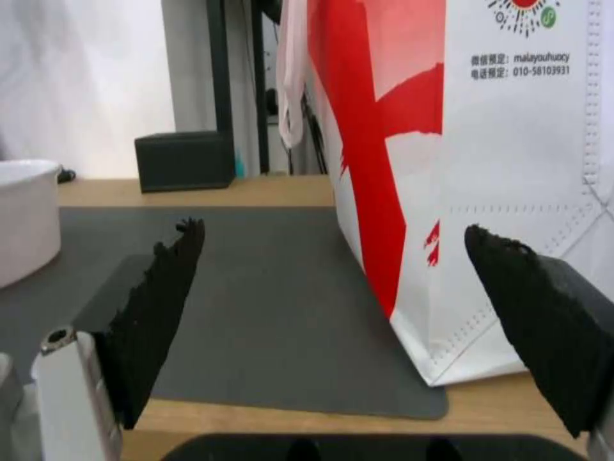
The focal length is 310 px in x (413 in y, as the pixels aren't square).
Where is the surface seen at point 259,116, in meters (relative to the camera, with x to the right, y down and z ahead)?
(-0.239, -0.410, 1.514)

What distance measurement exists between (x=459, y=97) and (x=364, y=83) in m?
0.06

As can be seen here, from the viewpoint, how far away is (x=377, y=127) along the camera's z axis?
0.653 ft

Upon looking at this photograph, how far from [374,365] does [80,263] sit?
408 mm

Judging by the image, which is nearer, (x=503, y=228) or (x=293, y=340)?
(x=503, y=228)

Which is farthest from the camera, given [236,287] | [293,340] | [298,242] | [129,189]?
[129,189]

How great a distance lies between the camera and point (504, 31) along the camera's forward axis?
0.628 feet

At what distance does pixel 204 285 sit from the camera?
0.35m

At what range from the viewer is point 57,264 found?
42.1 centimetres

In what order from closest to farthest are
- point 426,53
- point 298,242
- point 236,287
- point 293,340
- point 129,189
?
point 426,53 → point 293,340 → point 236,287 → point 298,242 → point 129,189

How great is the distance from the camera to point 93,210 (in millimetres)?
623

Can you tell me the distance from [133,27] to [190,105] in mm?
208

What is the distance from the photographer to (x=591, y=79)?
198 millimetres

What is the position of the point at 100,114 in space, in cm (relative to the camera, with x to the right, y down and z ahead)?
(-58.2, -23.9, 85.5)

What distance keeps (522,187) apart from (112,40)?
95.8 cm

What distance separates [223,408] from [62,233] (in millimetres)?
479

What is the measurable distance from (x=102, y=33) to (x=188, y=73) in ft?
0.72

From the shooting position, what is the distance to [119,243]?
1.557 ft

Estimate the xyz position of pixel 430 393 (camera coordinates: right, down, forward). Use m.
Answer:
(0.084, 0.085, 0.214)

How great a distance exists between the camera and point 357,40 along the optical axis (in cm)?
19.8

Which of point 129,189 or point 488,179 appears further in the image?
point 129,189

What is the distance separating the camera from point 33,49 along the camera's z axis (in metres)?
0.83

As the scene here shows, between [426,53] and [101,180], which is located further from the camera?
[101,180]
